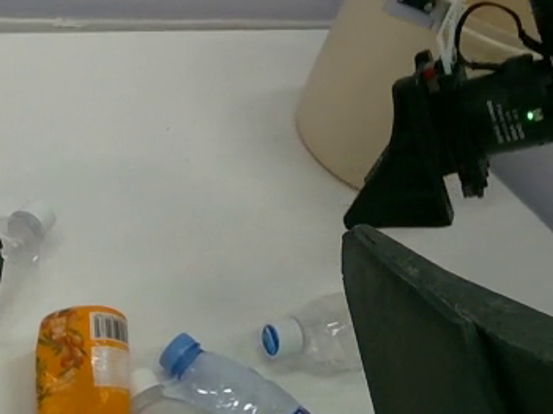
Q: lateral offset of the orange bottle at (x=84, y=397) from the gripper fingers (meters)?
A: 0.065 meters to the left, roughly.
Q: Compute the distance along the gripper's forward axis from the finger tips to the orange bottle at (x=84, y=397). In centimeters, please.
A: 5.0 centimeters ahead.
